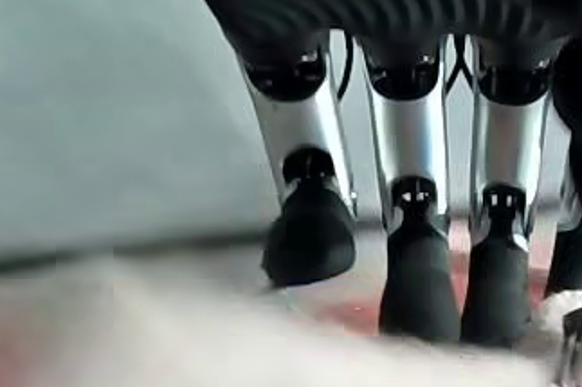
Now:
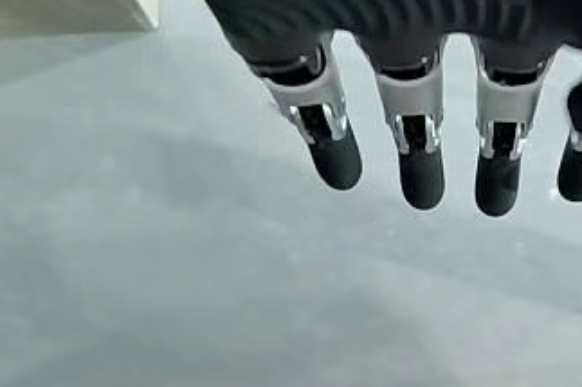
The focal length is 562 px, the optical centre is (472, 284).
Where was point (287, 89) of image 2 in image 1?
on the gripper
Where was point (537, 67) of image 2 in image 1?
on the gripper
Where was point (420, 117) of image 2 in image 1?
on the gripper
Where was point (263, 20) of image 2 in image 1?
on the gripper
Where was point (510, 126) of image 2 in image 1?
on the gripper
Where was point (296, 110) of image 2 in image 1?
on the gripper
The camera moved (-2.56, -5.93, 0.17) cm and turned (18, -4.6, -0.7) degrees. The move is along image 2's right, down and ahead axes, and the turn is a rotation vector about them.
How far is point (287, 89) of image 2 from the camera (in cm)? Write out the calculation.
Match in image 1: it moves with the camera, so can't triangulate
Depth ≈ 13.3 cm
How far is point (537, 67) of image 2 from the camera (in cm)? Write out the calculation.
Match in image 1: it moves with the camera, so can't triangulate
Depth ≈ 11.9 cm
